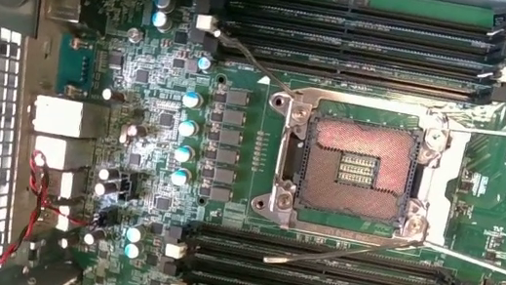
The CPU socket at (355, 181) width? -> The CPU socket at (355, 181) is roughly 0.087 m across.
